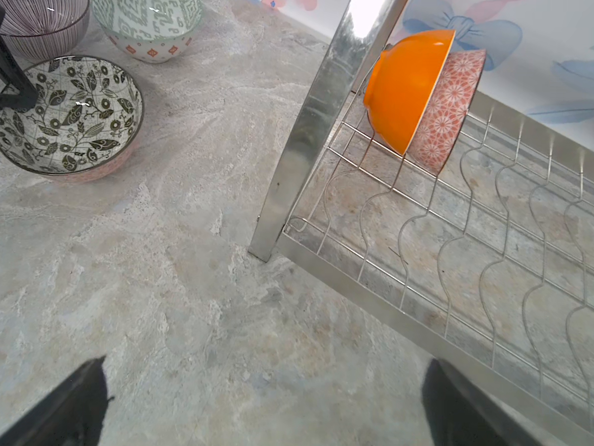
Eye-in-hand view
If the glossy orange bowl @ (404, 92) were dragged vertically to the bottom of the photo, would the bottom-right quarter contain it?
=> yes
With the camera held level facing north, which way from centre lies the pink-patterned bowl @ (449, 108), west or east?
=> east
